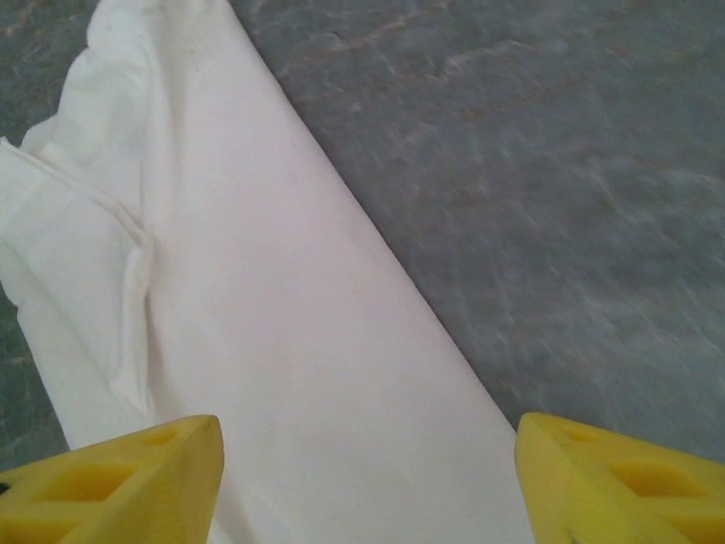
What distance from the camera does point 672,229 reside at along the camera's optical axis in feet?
0.560

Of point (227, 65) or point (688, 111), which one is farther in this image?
point (227, 65)

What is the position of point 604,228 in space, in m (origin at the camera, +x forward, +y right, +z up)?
(0.179, 0.096, 0.016)

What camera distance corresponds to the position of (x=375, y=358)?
199 millimetres

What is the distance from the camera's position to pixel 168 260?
237 millimetres

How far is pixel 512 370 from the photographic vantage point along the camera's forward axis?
0.179 metres

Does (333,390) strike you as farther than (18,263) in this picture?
No

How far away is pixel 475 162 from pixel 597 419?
0.387 feet

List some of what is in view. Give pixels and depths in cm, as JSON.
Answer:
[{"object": "cream t-shirt", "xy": [262, 319], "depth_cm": 22.1}]

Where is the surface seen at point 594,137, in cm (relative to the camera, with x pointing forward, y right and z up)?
(18.8, 9.7, 5.6)

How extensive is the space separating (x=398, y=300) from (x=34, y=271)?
223 millimetres

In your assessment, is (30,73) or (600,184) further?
(30,73)

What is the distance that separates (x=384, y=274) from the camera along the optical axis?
0.668 feet

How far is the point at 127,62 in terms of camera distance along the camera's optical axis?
0.801ft

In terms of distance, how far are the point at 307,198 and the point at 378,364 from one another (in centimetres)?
8.8

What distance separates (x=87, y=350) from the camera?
0.233m

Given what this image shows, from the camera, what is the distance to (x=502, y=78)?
20.8 centimetres
